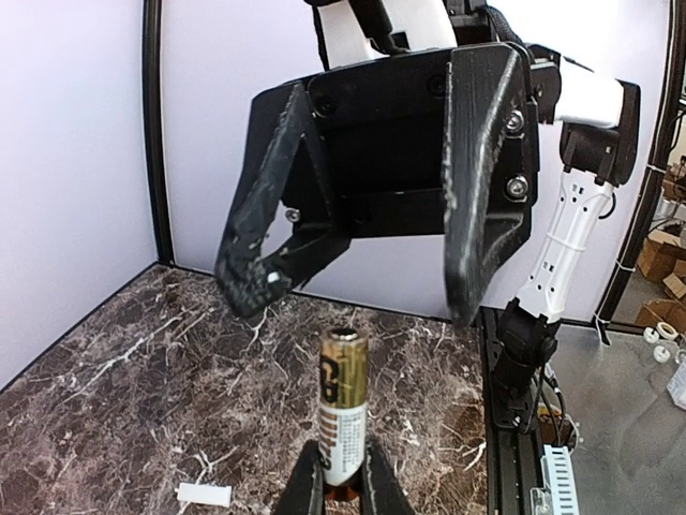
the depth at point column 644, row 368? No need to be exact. About 0.52 meters.
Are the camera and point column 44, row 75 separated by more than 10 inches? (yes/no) Yes.
